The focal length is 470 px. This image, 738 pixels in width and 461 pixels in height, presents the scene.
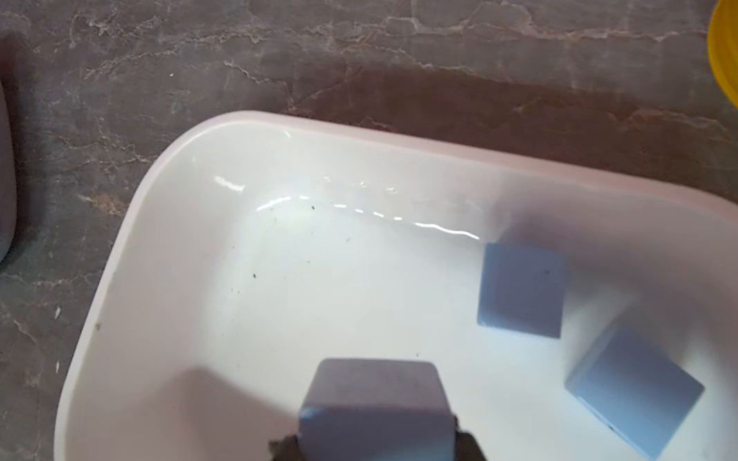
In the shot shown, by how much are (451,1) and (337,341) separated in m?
0.176

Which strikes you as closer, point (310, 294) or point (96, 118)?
point (310, 294)

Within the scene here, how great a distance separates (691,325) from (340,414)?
16.4cm

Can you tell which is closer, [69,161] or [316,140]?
[316,140]

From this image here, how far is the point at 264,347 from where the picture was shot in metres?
0.233

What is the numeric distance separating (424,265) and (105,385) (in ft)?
0.466

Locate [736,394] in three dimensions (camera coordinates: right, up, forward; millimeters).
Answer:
(132, -55, 172)

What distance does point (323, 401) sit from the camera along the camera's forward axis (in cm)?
9.3

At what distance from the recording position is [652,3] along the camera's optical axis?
0.711 ft

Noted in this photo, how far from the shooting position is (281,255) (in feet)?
0.788

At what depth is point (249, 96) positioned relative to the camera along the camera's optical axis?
10.68 inches

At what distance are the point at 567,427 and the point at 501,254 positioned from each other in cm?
7.0

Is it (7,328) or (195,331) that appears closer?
(195,331)

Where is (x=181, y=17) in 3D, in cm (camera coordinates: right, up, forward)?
(-12.4, 13.1, 30.0)

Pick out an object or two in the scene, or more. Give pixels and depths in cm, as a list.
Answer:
- white tray (360, 216): 23.1 cm

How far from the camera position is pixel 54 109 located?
1.034 feet

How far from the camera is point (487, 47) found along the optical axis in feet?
0.773

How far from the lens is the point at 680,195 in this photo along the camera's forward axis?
0.455ft
